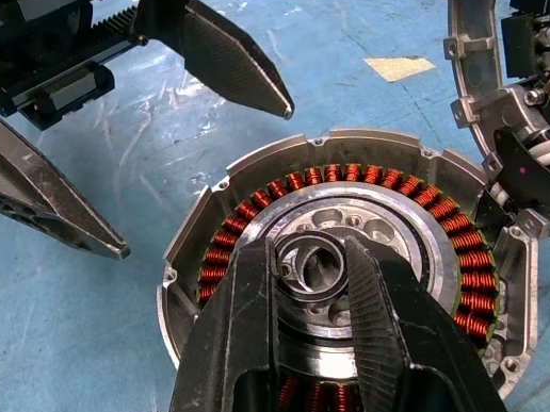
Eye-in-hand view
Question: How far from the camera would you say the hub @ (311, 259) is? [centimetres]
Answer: 10.7

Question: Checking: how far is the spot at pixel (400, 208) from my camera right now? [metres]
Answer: 0.111

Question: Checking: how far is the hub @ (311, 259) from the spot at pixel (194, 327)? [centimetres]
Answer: 4.4

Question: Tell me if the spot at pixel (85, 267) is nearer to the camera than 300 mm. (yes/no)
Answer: Yes.

